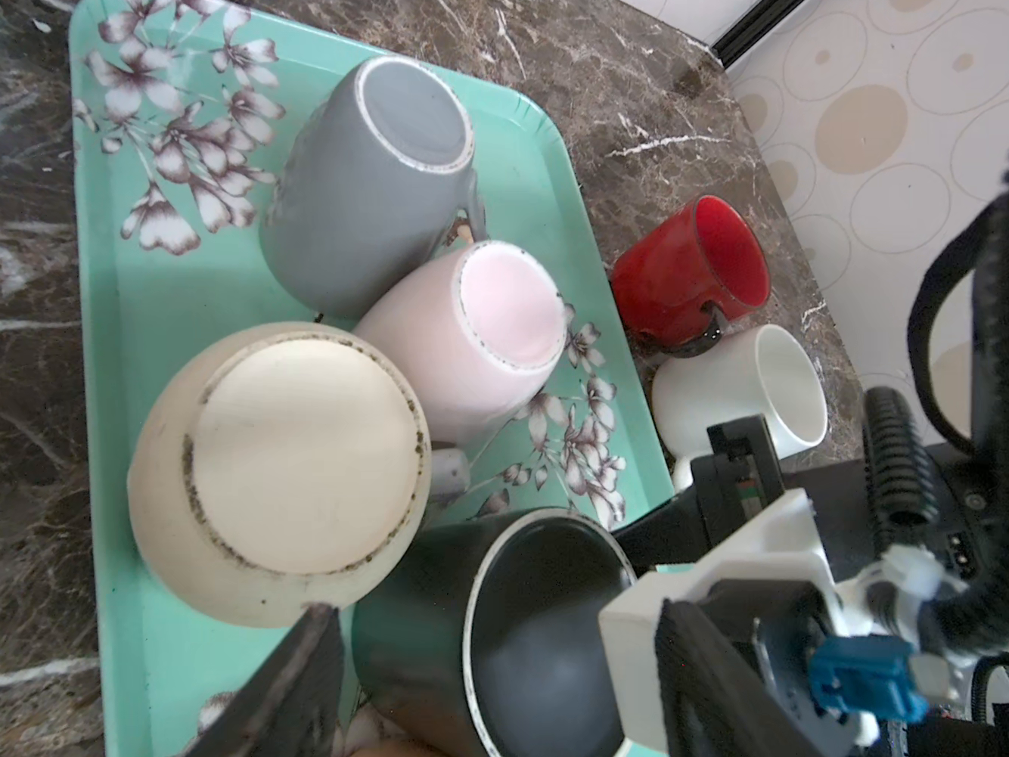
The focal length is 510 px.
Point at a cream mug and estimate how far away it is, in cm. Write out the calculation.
Location: (281, 465)
Edges: (144, 423), (416, 527)
Span in pixels = sqrt((416 - 144)**2 + (527 - 423)**2) = 291 px
Physical span ~ 7.9 cm
Depth = focal length * physical span / span in pixels = 510 * 7.9 / 291 = 13.8 cm
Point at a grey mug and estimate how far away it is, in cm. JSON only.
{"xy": [359, 205], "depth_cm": 20.4}
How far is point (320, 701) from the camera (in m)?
0.09
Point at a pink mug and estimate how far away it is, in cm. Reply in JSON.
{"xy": [488, 333], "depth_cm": 18.4}
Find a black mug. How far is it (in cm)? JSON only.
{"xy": [532, 645], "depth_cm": 16.2}
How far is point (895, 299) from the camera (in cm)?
65.7
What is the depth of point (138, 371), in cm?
20.9
